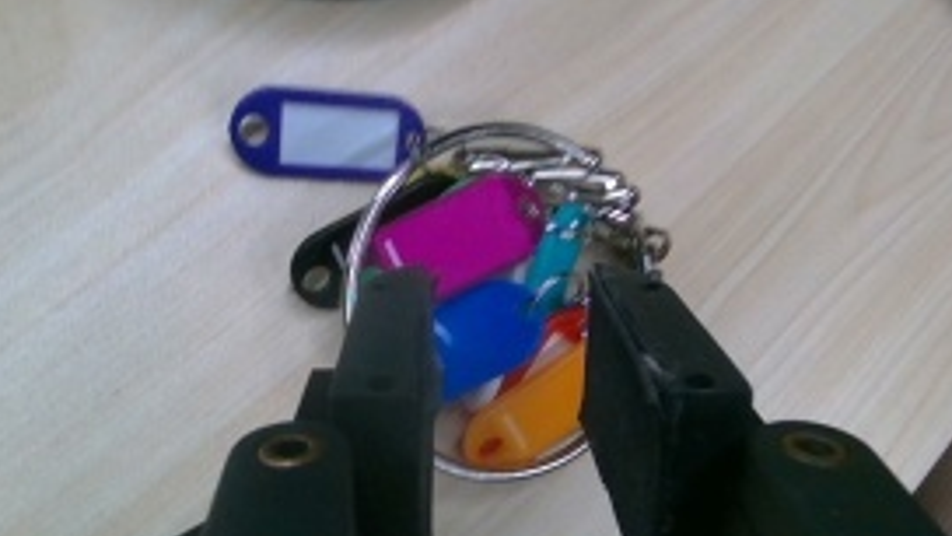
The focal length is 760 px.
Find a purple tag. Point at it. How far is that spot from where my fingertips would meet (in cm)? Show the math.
Where the fingertips would meet: pixel (502, 331), depth: about 11.4 cm
Purple tag: pixel (470, 236), depth: about 17.2 cm
Ahead = object depth - fingertip depth = 17.2 - 11.4 = 5.8 cm
Right of the fingertips: about -0.2 cm
Down from the fingertips: about -1.7 cm
Distance = sqrt(ahead^2 + right^2 + down^2) = sqrt(5.8^2 + (-0.2)^2 + (-1.7)^2) = 6.0 cm
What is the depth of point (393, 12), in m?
0.202
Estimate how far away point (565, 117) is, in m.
0.212
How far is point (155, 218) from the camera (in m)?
0.178
